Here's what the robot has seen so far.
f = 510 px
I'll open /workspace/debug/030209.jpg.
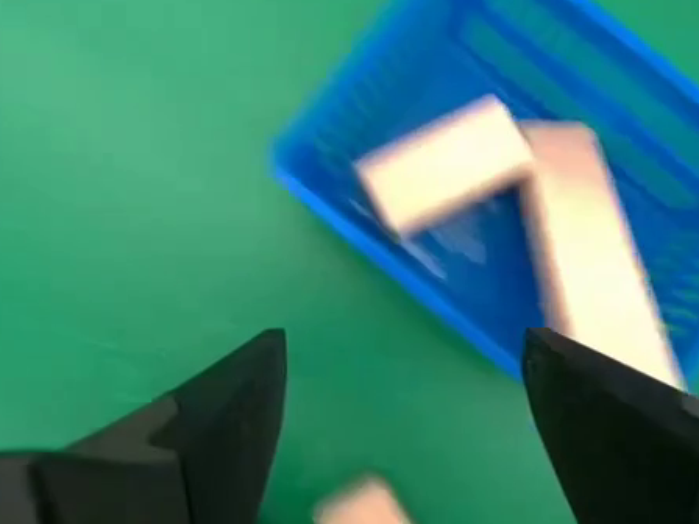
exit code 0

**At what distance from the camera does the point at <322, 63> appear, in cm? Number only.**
21.6

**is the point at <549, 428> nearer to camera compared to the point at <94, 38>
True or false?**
true

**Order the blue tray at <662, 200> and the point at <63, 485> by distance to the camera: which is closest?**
point at <63, 485>

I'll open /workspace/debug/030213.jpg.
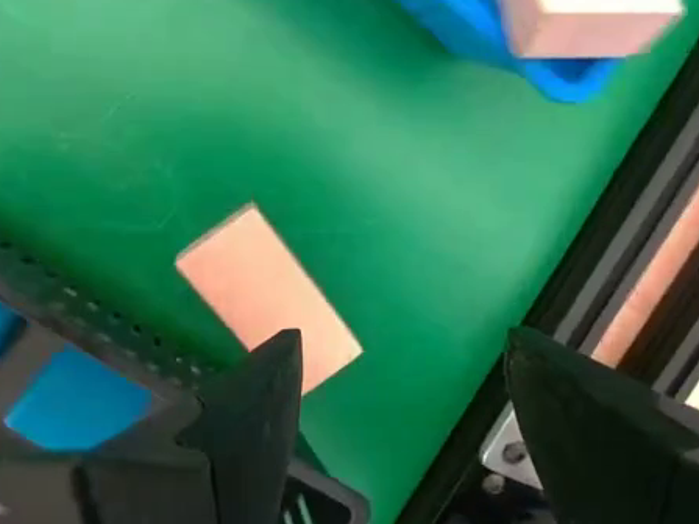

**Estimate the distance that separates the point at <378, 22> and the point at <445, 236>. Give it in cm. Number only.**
7.2

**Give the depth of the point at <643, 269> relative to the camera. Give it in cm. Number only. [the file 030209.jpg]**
20.3

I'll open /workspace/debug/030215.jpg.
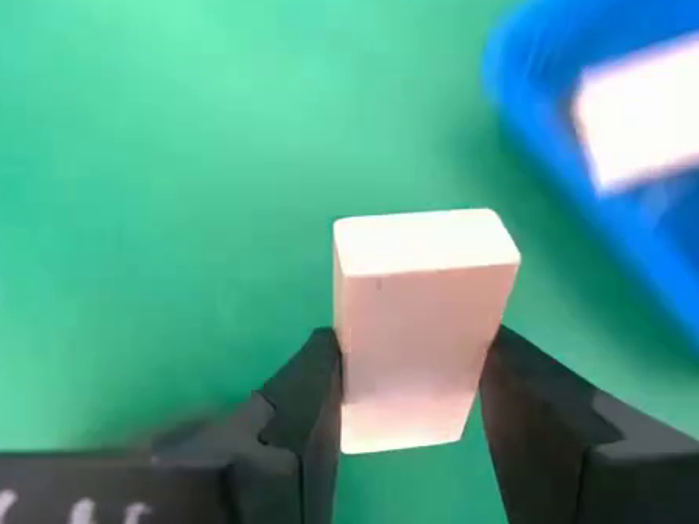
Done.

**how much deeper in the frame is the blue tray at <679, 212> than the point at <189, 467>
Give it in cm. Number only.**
12.9

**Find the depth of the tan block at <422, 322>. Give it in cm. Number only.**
8.9

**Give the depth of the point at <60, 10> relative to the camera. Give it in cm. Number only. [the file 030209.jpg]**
21.7

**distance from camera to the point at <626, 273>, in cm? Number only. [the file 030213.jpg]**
17.7

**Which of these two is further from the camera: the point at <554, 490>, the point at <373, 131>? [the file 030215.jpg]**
point at <373, 131>

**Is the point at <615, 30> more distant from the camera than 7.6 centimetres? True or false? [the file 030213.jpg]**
true

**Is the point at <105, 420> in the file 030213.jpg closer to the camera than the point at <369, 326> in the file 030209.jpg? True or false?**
true

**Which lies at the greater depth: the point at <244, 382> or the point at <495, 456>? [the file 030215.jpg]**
point at <244, 382>

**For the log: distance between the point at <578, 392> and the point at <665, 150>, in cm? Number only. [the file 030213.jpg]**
13.7

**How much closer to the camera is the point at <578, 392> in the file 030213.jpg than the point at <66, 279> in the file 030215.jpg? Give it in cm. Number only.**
11.1

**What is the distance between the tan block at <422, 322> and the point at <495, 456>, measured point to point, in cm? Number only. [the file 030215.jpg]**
2.7

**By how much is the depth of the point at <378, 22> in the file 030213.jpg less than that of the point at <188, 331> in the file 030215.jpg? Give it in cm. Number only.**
3.2

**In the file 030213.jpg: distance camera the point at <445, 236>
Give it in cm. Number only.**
17.4

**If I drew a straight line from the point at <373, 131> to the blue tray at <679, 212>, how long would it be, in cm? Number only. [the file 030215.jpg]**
10.5

